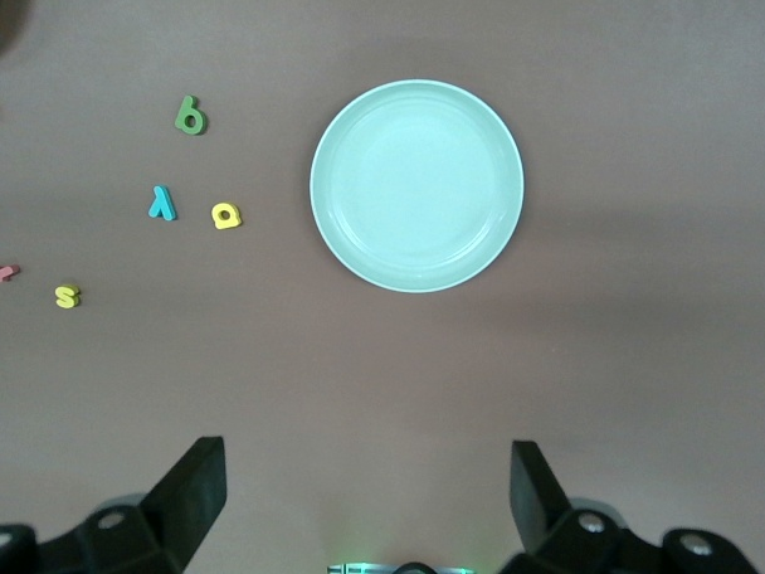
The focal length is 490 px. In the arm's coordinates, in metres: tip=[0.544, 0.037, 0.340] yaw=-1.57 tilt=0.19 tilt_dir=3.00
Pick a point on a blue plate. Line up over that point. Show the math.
Blue plate: at (417, 184)
Spot straight below the gripper: (399, 231)
Offset right in the image ≈ 0.018 m
Offset up in the image ≈ 0.047 m
Image right, in the arm's axes = (cos(yaw), sin(yaw)) = (cos(-1.57), sin(-1.57)) = (0.001, -1.000)
Image up, in the arm's axes = (-sin(yaw), cos(yaw)) = (1.000, 0.001)
Move = offset right · image right + offset up · image up = 0.018 · (0.001, -1.000) + 0.047 · (1.000, 0.001) = (0.047, -0.018) m
Goal = tip + move = (0.544, 0.037) + (0.047, -0.018) = (0.591, 0.019) m
Distance to move = √(0.047² + (-0.018)²) = 0.050 m
Lined up before the move (within 0.02 m)? 0.050 ≥ 0.02, so no
